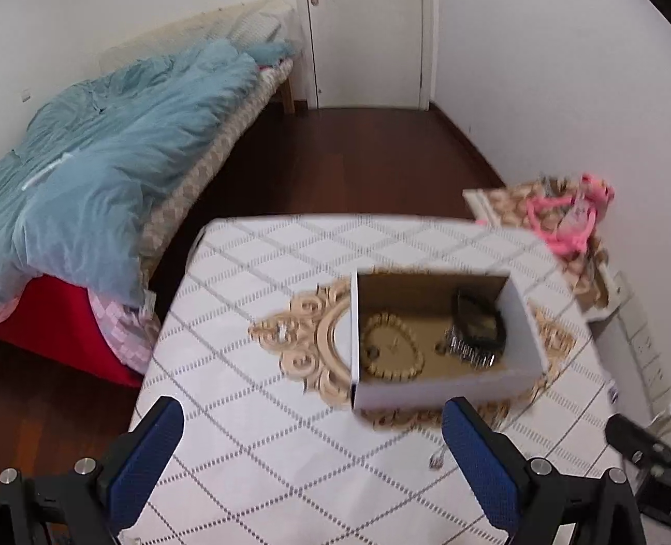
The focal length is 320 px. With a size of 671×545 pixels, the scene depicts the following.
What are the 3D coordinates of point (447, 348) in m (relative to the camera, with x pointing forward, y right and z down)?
(0.324, 0.123, 0.080)

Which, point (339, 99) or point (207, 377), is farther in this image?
point (339, 99)

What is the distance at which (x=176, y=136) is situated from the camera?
57.5cm

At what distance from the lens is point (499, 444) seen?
0.074 metres

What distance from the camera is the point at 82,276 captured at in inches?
13.89

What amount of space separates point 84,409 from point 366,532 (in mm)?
916

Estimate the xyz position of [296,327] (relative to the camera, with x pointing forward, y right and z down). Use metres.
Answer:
(0.351, -0.043, 0.061)

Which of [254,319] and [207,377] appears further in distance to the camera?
[254,319]

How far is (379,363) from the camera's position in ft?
1.033

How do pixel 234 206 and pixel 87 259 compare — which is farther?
pixel 234 206

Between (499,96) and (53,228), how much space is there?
1637mm

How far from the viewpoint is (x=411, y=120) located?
2.021 meters

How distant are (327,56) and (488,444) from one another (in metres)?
2.452

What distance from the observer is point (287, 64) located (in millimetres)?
1586

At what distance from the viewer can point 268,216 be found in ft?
4.060

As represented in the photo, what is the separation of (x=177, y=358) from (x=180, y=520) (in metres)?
0.182

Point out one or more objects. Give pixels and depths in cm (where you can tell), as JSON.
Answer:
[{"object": "blue quilt", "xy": [90, 177], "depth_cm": 37.0}, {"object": "ornate gold tray", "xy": [308, 328], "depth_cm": 35.0}, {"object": "white cardboard box", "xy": [442, 393], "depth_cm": 24.8}, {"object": "white diamond-pattern cloth", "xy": [308, 498], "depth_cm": 22.4}, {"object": "gold bead bracelet", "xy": [393, 345]}]

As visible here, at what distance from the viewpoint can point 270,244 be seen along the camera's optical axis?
17.72 inches
